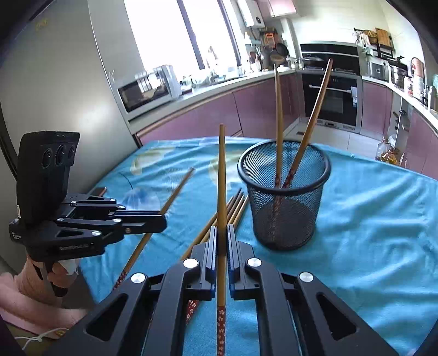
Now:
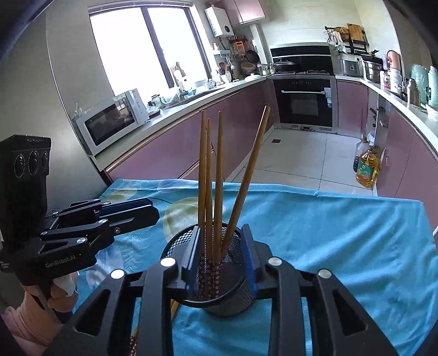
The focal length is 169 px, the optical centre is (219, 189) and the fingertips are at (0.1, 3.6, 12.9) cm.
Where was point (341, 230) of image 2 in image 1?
[377, 184]
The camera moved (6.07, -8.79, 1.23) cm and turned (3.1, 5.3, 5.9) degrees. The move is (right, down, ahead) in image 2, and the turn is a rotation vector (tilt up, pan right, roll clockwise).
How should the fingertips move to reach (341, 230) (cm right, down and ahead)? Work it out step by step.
Match in image 1: (377, 184)
Lens distortion: too large to triangulate
Depth by eye ~ 20.4 cm
Right of the camera ~ 18.8 cm
Down from the camera ~ 6.3 cm
Offset = (right, down, depth) - fingertips = (18.8, 6.3, 20.4) - (0.1, 3.6, 12.9) = (18.7, 2.7, 7.5) cm
Is that point where the fingertips would close? no
